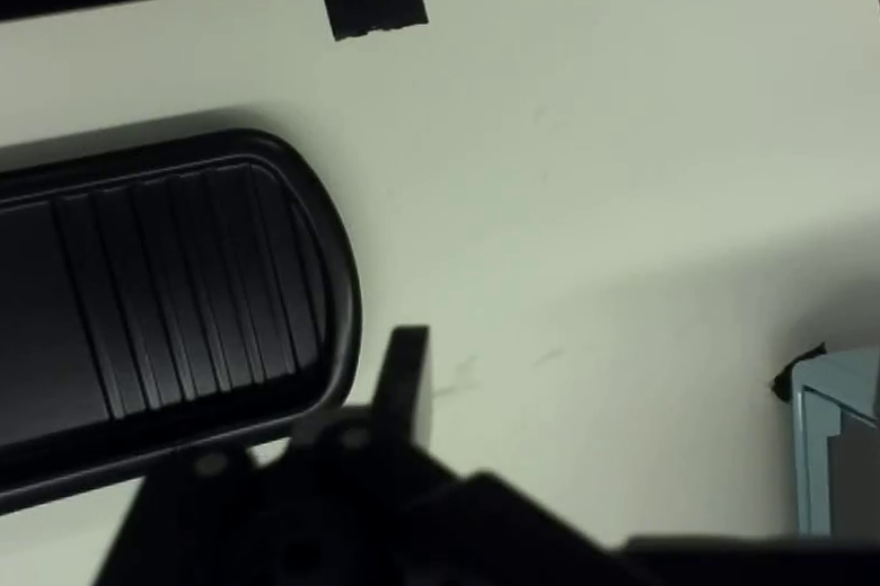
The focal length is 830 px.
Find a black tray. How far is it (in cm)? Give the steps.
Location: (45, 325)
Edge pixels: (27, 170), (87, 488)
Size in pixels = sqrt((87 - 27)^2 + (488 - 170)^2) = 324 px
True size ≈ 15.3 cm
Distance = focal length * true size / size in pixels = 830 * 15.3 / 324 = 39.2 cm
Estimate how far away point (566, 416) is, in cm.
47.9
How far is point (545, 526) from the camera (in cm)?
9.1
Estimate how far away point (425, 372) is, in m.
0.144
